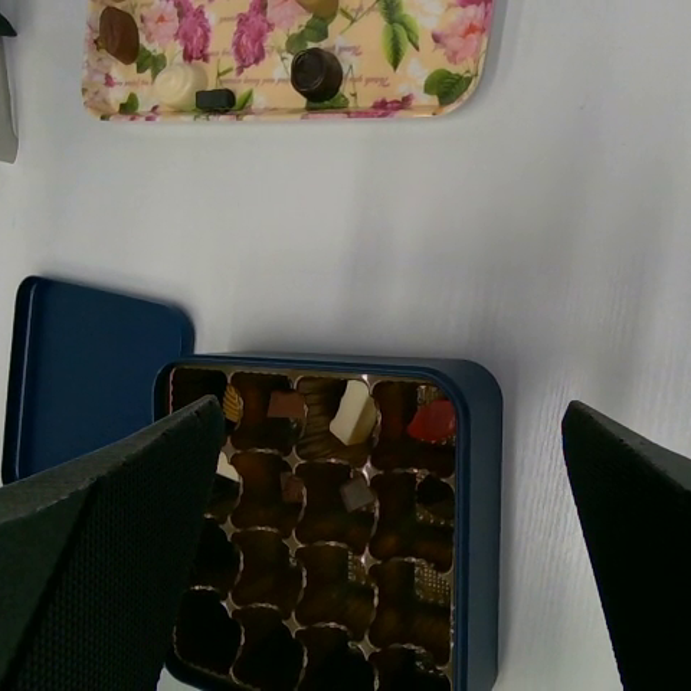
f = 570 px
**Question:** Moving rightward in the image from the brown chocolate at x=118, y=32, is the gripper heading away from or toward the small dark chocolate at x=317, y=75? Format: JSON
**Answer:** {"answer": "toward"}

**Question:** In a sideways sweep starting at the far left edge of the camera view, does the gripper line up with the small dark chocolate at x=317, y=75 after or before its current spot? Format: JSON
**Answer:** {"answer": "before"}

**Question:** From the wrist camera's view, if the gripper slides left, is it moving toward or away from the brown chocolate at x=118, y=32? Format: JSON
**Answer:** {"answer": "toward"}

